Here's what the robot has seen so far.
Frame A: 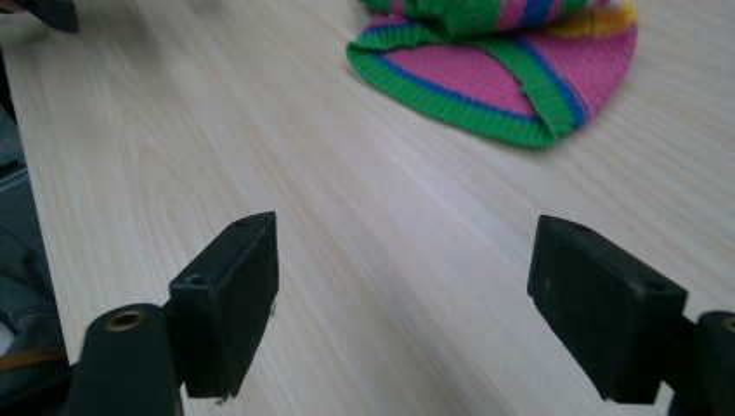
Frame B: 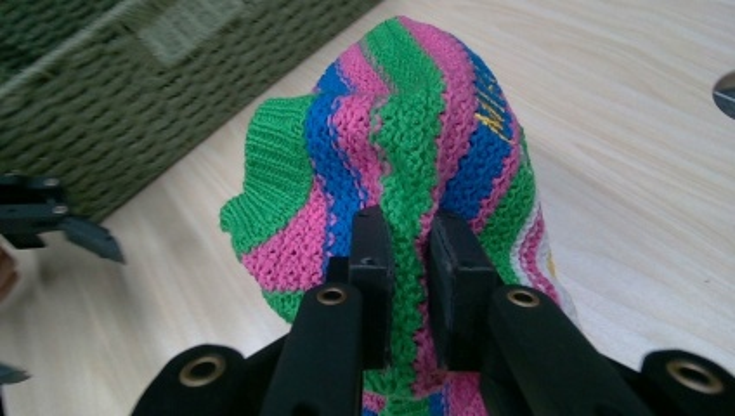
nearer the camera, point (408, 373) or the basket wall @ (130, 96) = Point (408, 373)
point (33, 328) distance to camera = 306 mm
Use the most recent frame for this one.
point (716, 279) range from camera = 197 mm
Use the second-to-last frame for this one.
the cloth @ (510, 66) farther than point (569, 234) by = 142 mm
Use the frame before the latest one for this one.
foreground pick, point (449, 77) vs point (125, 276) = Point (125, 276)
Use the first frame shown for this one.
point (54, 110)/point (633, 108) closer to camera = Point (633, 108)
